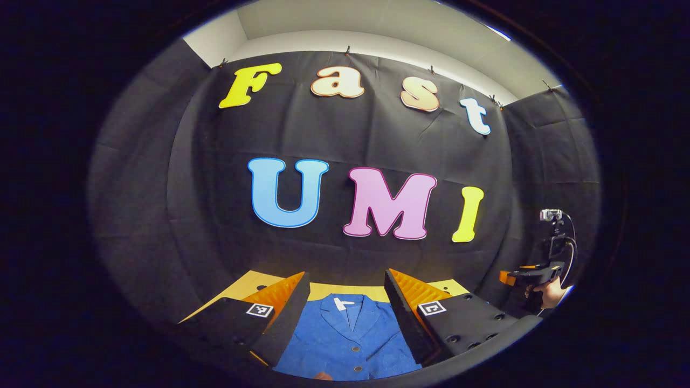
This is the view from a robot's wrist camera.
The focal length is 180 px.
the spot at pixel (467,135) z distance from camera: 24.6 in
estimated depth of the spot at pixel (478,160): 25.4 in
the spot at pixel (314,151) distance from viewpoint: 24.8 in
